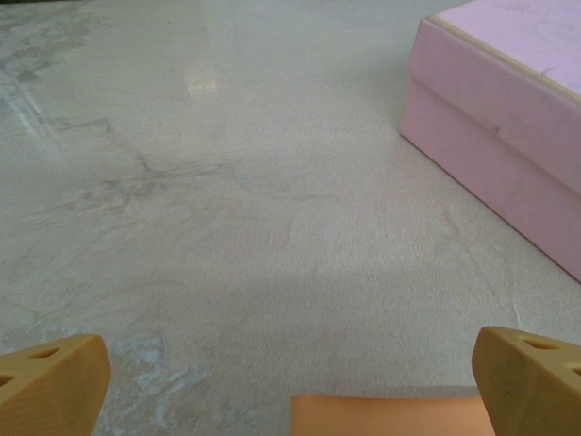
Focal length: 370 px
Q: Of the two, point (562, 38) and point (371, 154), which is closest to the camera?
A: point (562, 38)
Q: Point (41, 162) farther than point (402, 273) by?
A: 0.050 metres
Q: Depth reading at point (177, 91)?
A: 0.264 metres
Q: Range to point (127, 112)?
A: 0.251 metres
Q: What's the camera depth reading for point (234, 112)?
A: 0.247 metres
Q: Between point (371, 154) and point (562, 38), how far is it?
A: 0.101 metres
